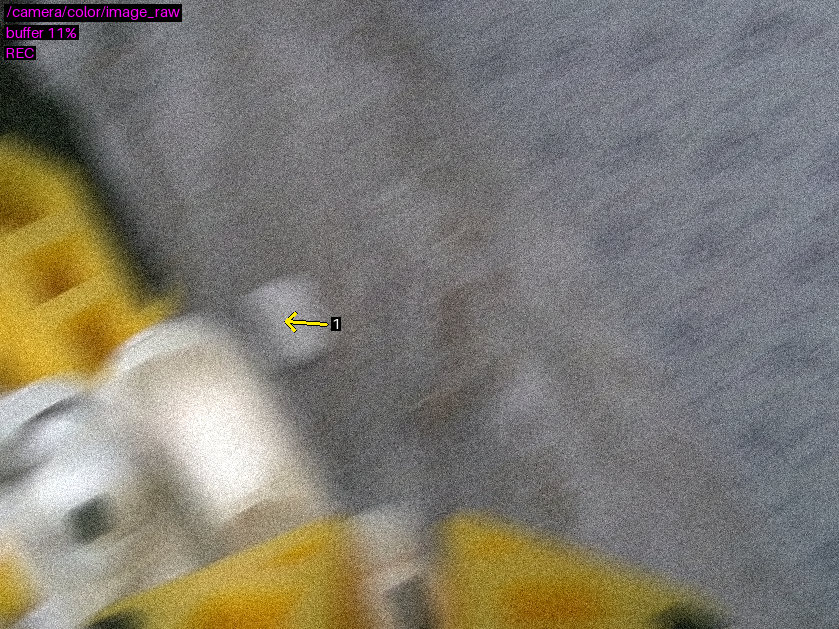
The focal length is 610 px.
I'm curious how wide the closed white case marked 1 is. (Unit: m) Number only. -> 0.04
